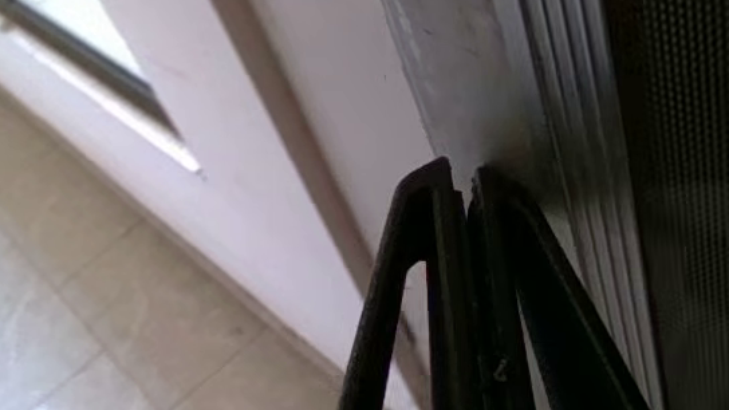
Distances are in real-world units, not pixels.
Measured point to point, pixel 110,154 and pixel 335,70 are 1.4 m apart.
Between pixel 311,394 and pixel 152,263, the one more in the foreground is pixel 311,394.
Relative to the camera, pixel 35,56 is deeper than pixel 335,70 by 1.1 m.
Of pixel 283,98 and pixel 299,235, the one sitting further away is pixel 299,235.
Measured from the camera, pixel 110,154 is 2.1 m away.
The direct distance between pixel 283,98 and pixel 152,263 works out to 1.3 m.
